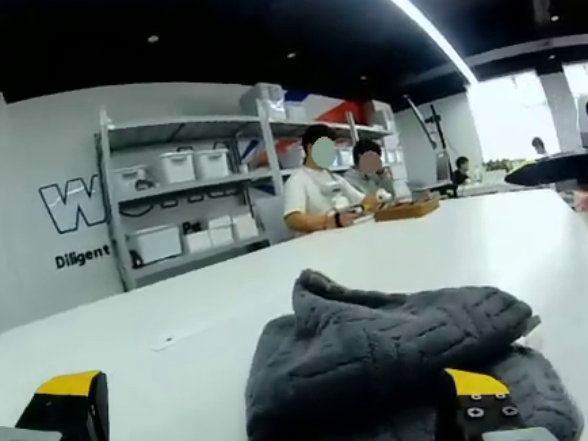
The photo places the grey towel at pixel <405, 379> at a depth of 13.2 centimeters.
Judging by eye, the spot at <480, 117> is 478.1 centimeters from the camera.
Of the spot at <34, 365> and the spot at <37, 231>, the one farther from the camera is the spot at <37, 231>.
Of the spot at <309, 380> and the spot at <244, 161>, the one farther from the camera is the spot at <244, 161>.
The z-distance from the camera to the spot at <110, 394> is 22.4 centimeters.
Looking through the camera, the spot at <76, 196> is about 198.4 centimeters away.
